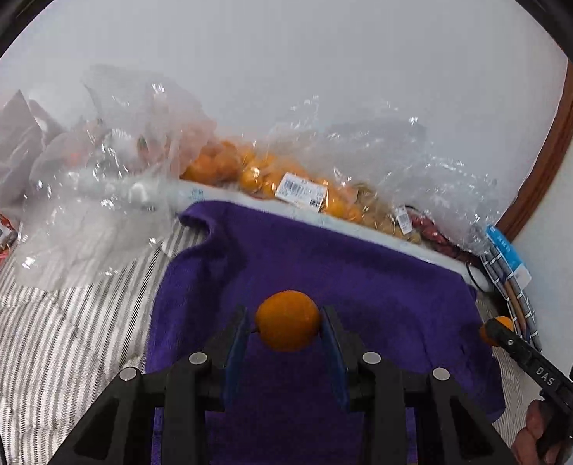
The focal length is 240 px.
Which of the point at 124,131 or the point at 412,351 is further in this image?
the point at 412,351

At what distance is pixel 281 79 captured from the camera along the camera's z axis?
28.8cm

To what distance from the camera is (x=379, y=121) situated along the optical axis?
0.33m

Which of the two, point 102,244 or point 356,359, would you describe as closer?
point 356,359

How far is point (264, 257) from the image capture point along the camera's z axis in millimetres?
216

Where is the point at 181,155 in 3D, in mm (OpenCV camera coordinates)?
(-101, -77, 208)

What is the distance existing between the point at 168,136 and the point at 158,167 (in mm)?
31

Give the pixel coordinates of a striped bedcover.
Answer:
(55, 325)

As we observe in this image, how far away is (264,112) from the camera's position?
31.3 centimetres

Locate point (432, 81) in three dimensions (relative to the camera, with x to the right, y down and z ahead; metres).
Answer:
(0.242, -0.260, 0.283)

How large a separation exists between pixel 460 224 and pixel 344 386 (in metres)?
0.39

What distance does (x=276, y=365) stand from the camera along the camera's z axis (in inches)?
5.81

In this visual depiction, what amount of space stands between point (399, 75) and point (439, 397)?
0.40 meters

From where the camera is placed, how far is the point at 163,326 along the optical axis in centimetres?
11.4

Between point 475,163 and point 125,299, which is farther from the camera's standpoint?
point 475,163

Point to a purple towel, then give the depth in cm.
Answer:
(326, 266), 23.3 cm

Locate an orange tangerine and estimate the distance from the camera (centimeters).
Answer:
[287, 320], 11.1 centimeters

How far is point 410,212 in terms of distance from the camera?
344 mm

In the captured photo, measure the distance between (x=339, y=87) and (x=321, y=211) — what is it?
19.3 centimetres

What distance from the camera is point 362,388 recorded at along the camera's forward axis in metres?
0.06
